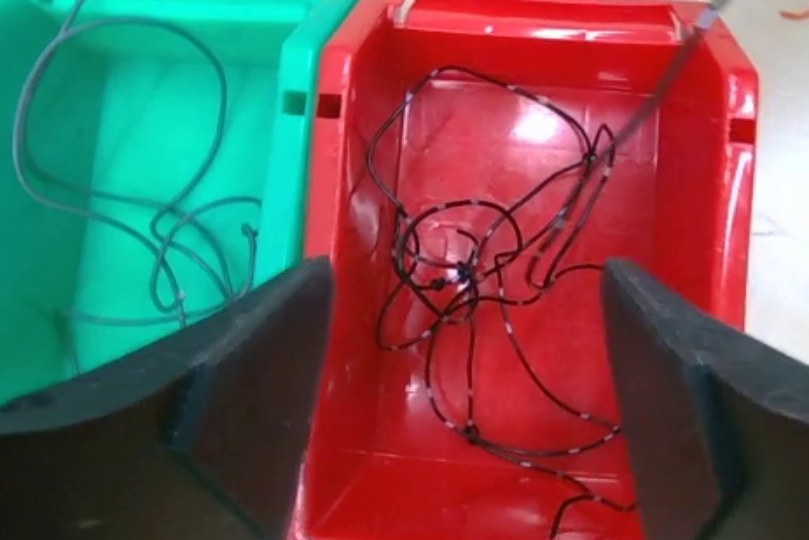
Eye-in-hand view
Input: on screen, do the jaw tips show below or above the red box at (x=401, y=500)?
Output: above
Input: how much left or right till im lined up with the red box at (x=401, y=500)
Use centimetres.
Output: 2.1 left
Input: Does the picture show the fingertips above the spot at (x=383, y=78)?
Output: no
